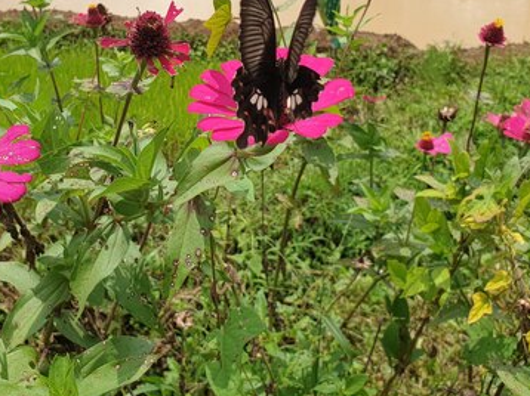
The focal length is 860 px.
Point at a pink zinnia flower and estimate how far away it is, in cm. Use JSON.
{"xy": [227, 107], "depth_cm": 37.7}
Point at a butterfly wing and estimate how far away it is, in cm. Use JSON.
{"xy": [256, 68], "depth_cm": 34.4}
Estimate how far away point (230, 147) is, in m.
0.352
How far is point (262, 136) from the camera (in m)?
0.344
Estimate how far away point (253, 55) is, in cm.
34.1
